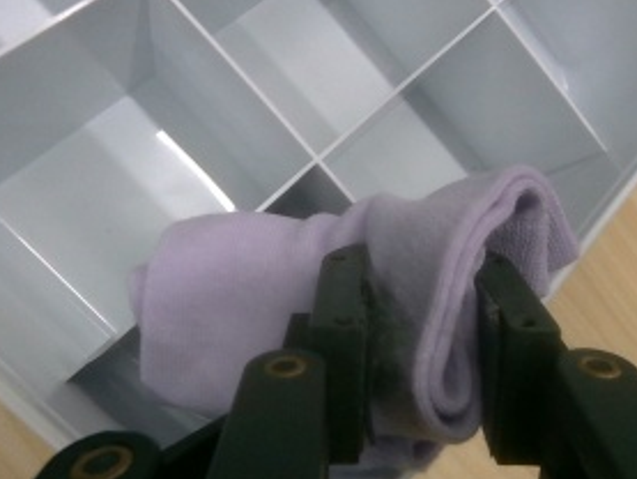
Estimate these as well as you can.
Question: Range to the point at (x=525, y=429)? Round it. Say it as you would aloud.
Answer: Seven centimetres.

Question: distance camera the point at (x=56, y=93)
Round it. Say it as you would aloud.
Answer: Fourteen centimetres.

Question: I want to know how far the point at (x=164, y=146) is from the camera. Round it. Say it as you would aloud.
Answer: Seventeen centimetres.

Question: Could you figure out which of the point at (x=194, y=67) and the point at (x=56, y=411) is farther away?
Answer: The point at (x=194, y=67).

Question: What's the distance from my viewpoint to the point at (x=562, y=77)? Round it. Say it as you would aloud.
Answer: Twenty-two centimetres.

